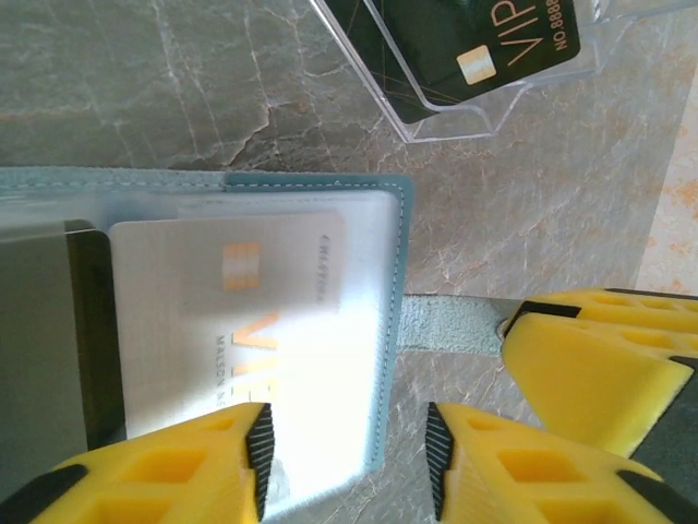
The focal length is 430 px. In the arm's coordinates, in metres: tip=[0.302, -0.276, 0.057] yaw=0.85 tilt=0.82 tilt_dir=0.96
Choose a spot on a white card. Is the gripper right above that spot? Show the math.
White card: at (218, 318)
Where the gripper would land: (272, 371)
Error right in the image ≈ -0.012 m
Error up in the image ≈ 0.019 m
Image right, in the arm's axes = (cos(yaw), sin(yaw)) = (cos(0.85), sin(0.85)) = (0.660, 0.751)
Image up, in the arm's axes = (-sin(yaw), cos(yaw)) = (-0.751, 0.660)
Move = error right × image right + error up × image up = -0.012 × (0.660, 0.751) + 0.019 × (-0.751, 0.660) = (-0.022, 0.004) m
Target = tip + move = (0.302, -0.276) + (-0.022, 0.004) = (0.280, -0.272) m
Distance to move = √((-0.022)² + 0.004²) = 0.022 m
Lined up (within 0.02 m)? 0.022 ≥ 0.02, so no
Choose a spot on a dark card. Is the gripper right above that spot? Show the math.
Dark card: at (44, 328)
Where the gripper would land: (272, 371)
Error right in the image ≈ -0.044 m
Error up in the image ≈ 0.028 m
Image right, in the arm's axes = (cos(yaw), sin(yaw)) = (cos(0.85), sin(0.85)) = (0.660, 0.751)
Image up, in the arm's axes = (-sin(yaw), cos(yaw)) = (-0.751, 0.660)
Move = error right × image right + error up × image up = -0.044 × (0.660, 0.751) + 0.028 × (-0.751, 0.660) = (-0.050, -0.015) m
Target = tip + move = (0.302, -0.276) + (-0.050, -0.015) = (0.252, -0.291) m
Distance to move = √((-0.050)² + (-0.015)²) = 0.052 m
Lined up (within 0.02 m)? 0.052 ≥ 0.02, so no
